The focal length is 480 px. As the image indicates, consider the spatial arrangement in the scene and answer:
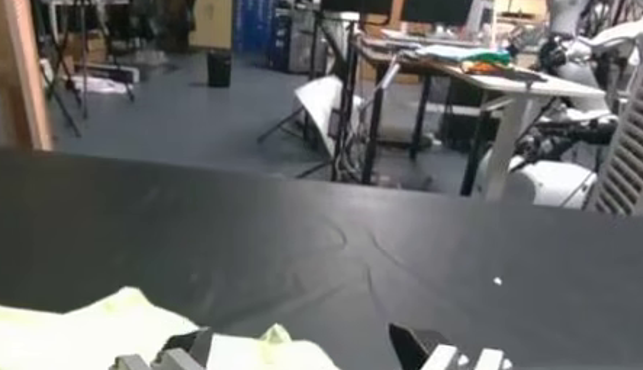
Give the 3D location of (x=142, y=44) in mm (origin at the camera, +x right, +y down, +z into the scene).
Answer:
(-2259, -1771, 5986)

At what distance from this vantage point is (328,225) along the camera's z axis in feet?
1.485

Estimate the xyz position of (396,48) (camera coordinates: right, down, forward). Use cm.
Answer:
(35.8, -65.5, 240.9)

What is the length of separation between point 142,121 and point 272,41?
135.63 inches

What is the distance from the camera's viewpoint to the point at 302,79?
19.797 ft

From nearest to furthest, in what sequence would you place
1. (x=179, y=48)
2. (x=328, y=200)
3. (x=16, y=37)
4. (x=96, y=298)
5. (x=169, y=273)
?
1. (x=96, y=298)
2. (x=169, y=273)
3. (x=328, y=200)
4. (x=16, y=37)
5. (x=179, y=48)

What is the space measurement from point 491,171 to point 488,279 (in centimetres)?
129.4

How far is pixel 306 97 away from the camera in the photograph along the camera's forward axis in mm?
3171

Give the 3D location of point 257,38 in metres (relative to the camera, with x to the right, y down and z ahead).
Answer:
(-1.010, -2.263, 7.550)

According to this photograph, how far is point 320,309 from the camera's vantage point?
1.084 ft

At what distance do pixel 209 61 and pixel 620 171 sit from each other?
14.609 feet

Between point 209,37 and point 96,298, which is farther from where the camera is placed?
point 209,37

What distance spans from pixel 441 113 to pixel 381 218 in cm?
363.9

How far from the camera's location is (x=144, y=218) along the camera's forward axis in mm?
426

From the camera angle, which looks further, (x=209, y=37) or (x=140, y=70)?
(x=209, y=37)

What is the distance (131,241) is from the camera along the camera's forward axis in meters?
0.386

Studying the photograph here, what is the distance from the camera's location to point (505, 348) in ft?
1.031

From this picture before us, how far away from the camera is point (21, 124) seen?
105.5cm

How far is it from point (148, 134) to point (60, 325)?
129.87 inches

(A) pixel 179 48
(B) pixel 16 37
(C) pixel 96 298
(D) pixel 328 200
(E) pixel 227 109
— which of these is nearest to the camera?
(C) pixel 96 298

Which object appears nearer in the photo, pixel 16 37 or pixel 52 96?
pixel 16 37

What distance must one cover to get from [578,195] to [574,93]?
1343mm

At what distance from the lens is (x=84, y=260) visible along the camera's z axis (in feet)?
1.156
